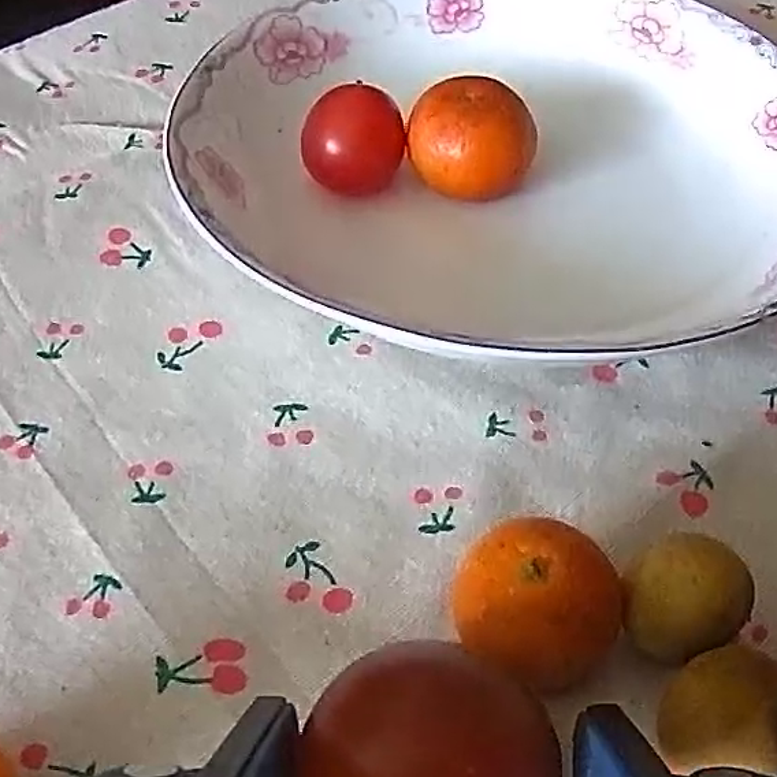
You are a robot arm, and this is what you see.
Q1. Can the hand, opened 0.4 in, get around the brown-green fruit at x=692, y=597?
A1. No.

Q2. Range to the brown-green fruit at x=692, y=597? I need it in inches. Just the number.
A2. 7.0

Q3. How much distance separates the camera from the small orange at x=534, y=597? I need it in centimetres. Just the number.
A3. 17.5

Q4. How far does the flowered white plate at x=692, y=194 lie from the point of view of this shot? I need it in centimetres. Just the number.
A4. 27.1

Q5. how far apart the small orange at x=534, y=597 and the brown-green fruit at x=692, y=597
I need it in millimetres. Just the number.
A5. 29

